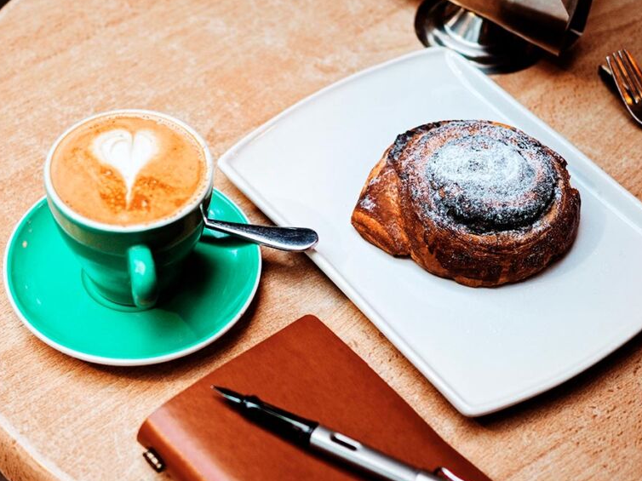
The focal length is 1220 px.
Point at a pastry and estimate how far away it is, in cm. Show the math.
Location: (470, 203)
Endpoints: (362, 192), (578, 214)
Span in the image = sqrt((578 - 362)^2 + (214 - 192)^2) = 217 px
Actual span: about 11.0 cm
Depth = focal length * actual span / span in the image = 1220 * 11.0 / 217 = 61.8 cm
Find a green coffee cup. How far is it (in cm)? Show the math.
Location: (131, 245)
Endpoints: (118, 308), (150, 111)
Span in the image = sqrt((150 - 118)^2 + (308 - 111)^2) = 200 px
Actual span: about 9.4 cm
Depth = focal length * actual span / span in the image = 1220 * 9.4 / 200 = 57.3 cm
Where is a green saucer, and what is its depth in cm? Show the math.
Location: (128, 330)
Endpoints: (8, 294), (252, 295)
Span in the image = sqrt((252 - 8)^2 + (295 - 294)^2) = 244 px
Actual span: about 12.3 cm
Depth = focal length * actual span / span in the image = 1220 * 12.3 / 244 = 61.5 cm
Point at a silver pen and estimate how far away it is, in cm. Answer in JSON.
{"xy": [398, 470], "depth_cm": 54.0}
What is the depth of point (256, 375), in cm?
57.8
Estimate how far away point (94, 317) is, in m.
0.61
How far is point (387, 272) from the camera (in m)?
0.63
